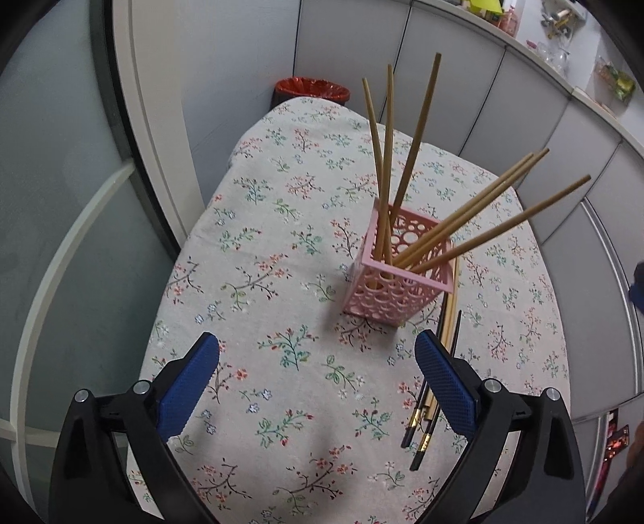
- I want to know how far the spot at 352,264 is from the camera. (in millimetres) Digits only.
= 289
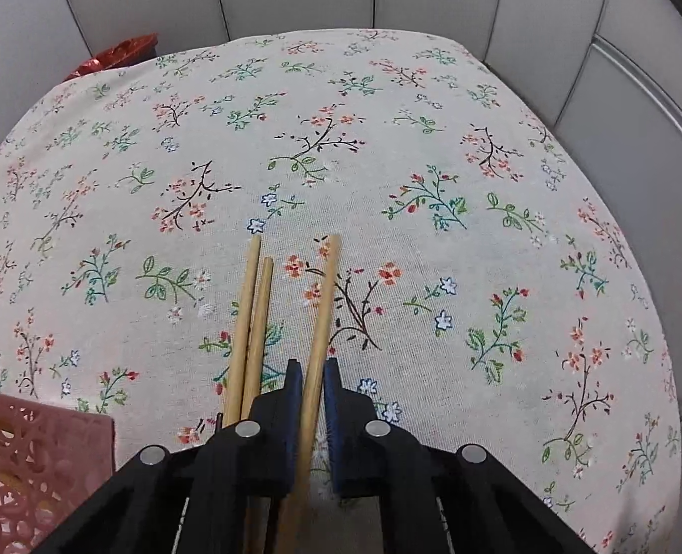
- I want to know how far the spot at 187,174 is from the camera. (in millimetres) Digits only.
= 170
